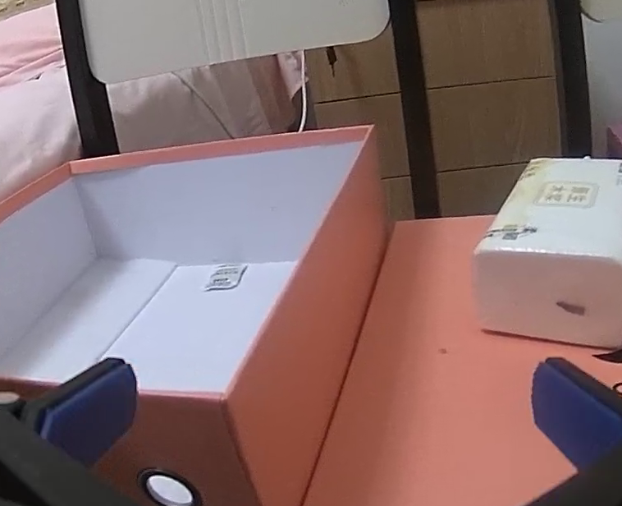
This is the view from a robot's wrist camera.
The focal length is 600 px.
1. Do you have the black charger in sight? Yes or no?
No.
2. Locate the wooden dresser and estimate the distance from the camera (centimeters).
(479,81), 93.4 cm
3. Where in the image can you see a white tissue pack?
(561,255)
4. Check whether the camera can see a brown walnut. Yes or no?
No.
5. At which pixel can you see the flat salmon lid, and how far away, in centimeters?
(430,343), 34.5 cm
